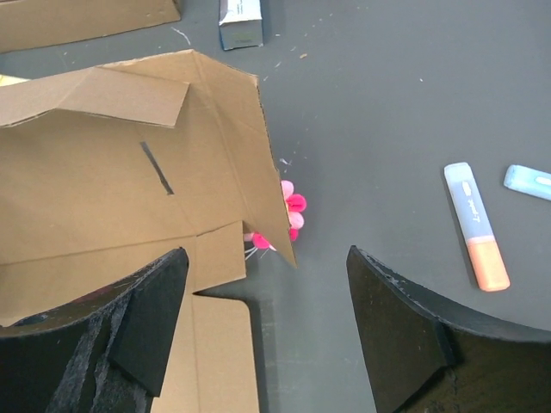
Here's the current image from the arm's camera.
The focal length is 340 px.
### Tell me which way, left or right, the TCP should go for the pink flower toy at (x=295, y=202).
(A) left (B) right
(B) right

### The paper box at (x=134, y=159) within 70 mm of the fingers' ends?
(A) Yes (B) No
(B) No

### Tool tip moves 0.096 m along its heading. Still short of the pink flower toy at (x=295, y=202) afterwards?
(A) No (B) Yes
(B) Yes

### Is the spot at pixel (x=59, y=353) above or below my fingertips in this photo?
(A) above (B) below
(B) below

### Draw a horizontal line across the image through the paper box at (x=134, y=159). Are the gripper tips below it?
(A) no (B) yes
(B) yes

